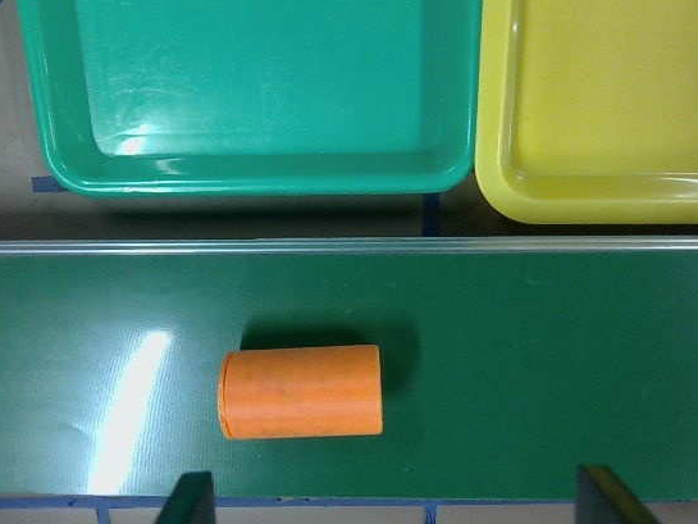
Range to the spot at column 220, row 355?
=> 32.6 cm
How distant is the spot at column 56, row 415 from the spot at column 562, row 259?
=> 29.2 cm
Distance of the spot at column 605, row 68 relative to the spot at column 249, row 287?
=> 23.4 cm
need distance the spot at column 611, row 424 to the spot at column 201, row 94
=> 29.9 cm
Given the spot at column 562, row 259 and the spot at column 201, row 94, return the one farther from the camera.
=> the spot at column 201, row 94
